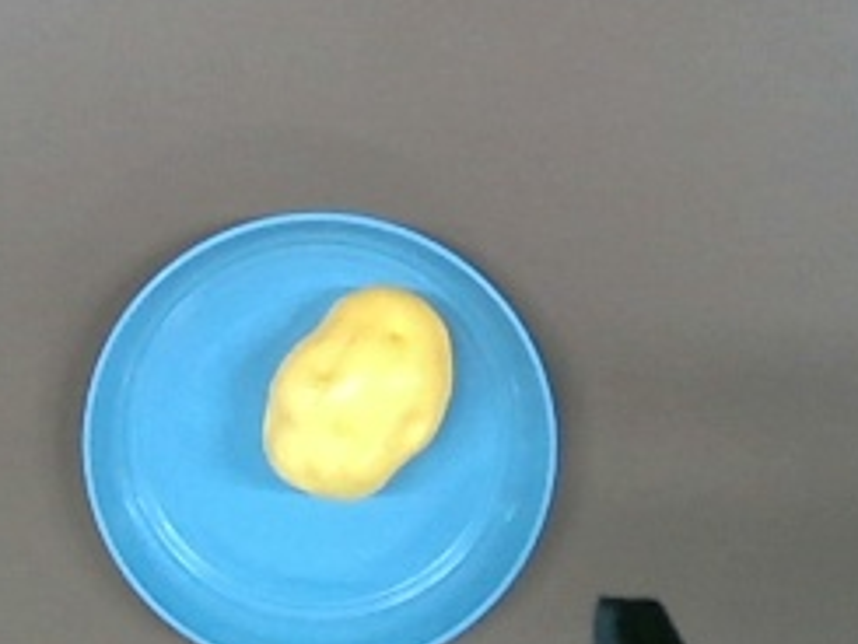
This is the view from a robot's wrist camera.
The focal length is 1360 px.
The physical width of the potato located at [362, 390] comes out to 7 cm.
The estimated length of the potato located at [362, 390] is 9 cm.
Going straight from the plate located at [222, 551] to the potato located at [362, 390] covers 11 cm.
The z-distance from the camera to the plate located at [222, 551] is 59 cm.
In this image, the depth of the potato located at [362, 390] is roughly 54 cm.
